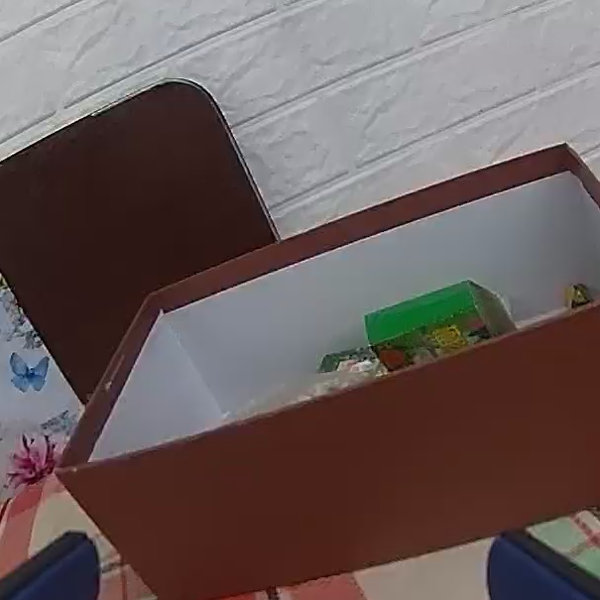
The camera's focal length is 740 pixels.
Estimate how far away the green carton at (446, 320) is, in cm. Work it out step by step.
True size ≈ 7.0 cm
Edges: (369, 346), (502, 302)
Apparent size = √((502 - 369)² + (346 - 302)²) = 140 px
Distance = focal length × true size / apparent size = 740 × 7.0 / 140 = 37.0 cm
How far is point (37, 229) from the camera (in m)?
0.530
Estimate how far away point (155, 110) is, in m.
0.522
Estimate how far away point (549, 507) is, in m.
0.310
